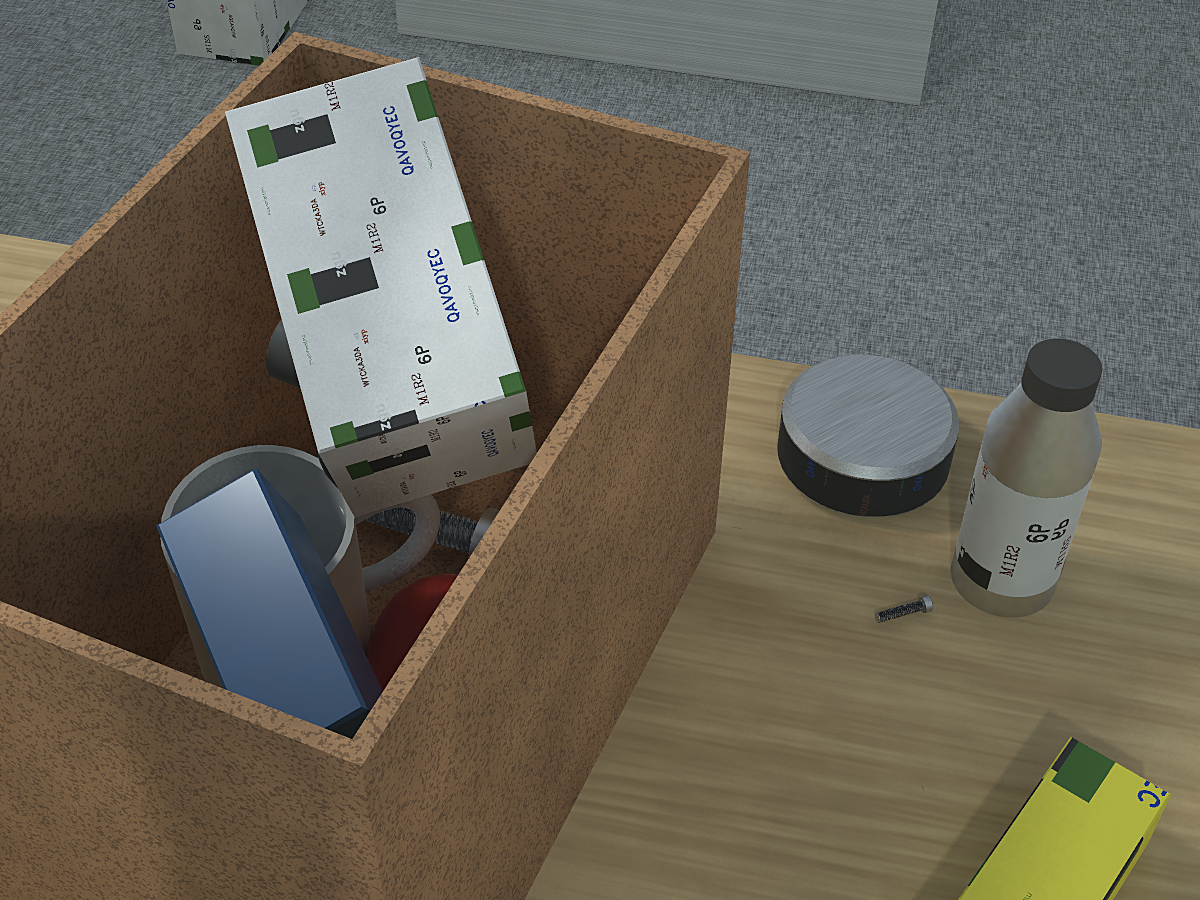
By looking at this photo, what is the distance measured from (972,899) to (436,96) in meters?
0.37

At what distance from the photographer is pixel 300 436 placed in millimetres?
791

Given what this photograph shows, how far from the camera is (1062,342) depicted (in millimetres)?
685

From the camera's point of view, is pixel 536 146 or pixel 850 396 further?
pixel 850 396

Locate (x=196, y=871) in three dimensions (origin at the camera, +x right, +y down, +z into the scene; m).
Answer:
(-0.131, 0.136, 0.539)

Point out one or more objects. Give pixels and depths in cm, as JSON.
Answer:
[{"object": "bottle", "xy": [1030, 483], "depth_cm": 69.5}, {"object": "can", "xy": [867, 436], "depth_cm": 78.8}]

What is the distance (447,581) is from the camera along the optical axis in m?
0.68

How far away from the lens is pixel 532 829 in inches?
25.03

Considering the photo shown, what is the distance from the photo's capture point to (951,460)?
801mm

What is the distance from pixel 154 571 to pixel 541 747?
0.20 m

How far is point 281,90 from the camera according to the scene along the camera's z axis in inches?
26.74

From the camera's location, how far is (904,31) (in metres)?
2.52

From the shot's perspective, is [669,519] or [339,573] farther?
[669,519]

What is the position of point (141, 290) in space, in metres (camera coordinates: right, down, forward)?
(-0.173, -0.060, 0.628)

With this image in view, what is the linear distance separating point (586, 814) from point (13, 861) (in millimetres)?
222

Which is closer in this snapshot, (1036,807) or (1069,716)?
(1036,807)

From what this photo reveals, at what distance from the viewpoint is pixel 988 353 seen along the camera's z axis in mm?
2214

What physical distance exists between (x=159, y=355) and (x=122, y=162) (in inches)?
76.75
